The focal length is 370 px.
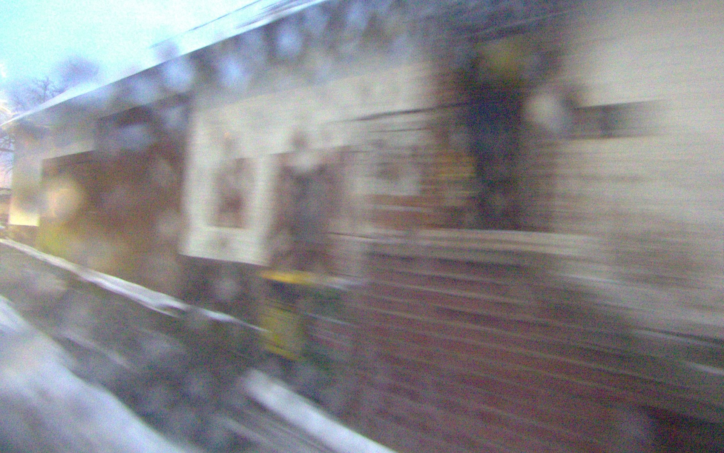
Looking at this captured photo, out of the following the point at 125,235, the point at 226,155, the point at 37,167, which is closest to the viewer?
the point at 226,155

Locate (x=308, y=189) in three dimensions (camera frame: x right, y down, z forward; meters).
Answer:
(-0.72, -0.60, 4.86)

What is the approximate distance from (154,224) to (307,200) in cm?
332

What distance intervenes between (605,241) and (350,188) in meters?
2.49

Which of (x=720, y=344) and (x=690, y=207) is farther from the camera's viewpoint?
(x=690, y=207)

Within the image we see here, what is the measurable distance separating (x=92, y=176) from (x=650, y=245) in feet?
31.2

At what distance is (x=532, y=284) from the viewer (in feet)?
6.57

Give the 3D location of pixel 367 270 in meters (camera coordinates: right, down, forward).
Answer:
(0.03, 0.22, 2.55)

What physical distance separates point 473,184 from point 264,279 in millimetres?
2830

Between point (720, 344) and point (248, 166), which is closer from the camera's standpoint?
point (720, 344)

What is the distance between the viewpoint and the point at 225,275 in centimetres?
531

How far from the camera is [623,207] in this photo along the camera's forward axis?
2853mm

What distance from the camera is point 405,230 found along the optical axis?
99.3 inches

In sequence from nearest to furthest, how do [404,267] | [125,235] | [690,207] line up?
1. [404,267]
2. [690,207]
3. [125,235]

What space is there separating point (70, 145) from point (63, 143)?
1.52ft

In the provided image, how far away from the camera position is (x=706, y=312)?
2543 millimetres

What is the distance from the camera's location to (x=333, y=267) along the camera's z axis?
4179mm

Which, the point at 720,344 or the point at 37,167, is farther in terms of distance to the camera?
the point at 37,167

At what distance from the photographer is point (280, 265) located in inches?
191

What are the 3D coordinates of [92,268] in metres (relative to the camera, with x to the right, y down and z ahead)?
(-5.55, 0.62, 7.60)

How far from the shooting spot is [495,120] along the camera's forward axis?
1.91 metres

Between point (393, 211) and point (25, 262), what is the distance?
29.6ft

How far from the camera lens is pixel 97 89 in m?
6.73
